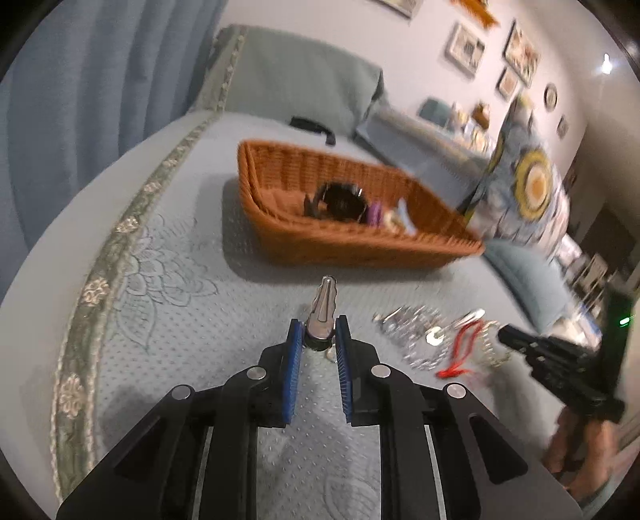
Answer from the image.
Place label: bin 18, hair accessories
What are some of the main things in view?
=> Wicker basket, metal hair clip, jewelry, pillows, framed pictures, two grippers
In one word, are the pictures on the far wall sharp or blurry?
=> Blurry
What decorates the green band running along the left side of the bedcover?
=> The green band has a row of pale flower shapes along it.
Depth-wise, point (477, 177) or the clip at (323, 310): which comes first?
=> clip at (323, 310)
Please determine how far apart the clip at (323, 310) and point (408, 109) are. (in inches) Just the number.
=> 60.3
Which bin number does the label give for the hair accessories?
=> Bin 18
